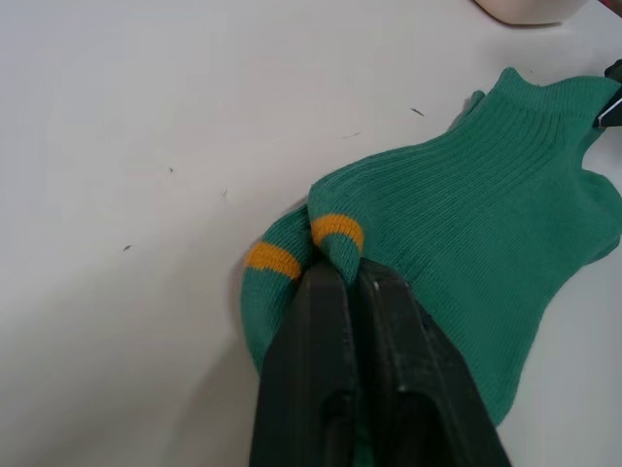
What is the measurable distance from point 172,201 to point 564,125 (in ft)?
0.58

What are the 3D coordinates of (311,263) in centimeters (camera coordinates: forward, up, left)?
(9.6, -0.8, 0.0)

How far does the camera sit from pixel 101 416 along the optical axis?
7.8 centimetres

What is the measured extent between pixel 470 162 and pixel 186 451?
137 mm

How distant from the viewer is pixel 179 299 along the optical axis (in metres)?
0.10

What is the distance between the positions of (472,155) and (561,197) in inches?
1.67

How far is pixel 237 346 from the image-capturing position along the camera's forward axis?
93 mm

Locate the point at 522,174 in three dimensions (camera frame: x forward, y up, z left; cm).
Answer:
(16.0, 2.4, -8.7)

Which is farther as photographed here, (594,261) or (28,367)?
(594,261)

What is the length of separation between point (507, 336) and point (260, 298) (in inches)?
3.14

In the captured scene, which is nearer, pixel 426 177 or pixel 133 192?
pixel 133 192

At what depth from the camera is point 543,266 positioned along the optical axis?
0.14m

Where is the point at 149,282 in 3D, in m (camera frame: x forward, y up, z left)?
(0.096, -0.013, 0.040)

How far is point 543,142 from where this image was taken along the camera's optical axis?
0.17 metres

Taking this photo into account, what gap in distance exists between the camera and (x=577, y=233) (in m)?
0.15

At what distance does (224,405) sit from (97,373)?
0.092ft

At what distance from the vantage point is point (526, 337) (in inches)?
4.81

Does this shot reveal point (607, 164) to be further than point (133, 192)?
Yes

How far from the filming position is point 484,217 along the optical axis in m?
0.14

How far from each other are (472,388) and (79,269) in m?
0.09

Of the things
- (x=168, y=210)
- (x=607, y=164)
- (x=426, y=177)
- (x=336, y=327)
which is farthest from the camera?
(x=607, y=164)

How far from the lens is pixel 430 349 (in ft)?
0.21

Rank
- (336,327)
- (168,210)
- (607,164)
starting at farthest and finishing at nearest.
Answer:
(607,164) → (168,210) → (336,327)
